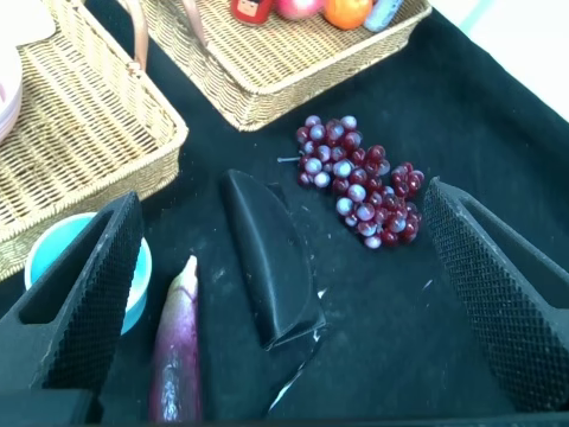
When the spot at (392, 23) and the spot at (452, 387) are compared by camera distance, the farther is the spot at (392, 23).
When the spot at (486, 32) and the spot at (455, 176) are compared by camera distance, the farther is the spot at (486, 32).
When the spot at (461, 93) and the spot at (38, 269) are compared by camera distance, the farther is the spot at (461, 93).
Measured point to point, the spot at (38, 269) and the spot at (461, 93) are 25.7 inches apart.
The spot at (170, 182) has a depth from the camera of 15.6 inches.
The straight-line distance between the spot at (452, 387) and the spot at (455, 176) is 11.0 inches.
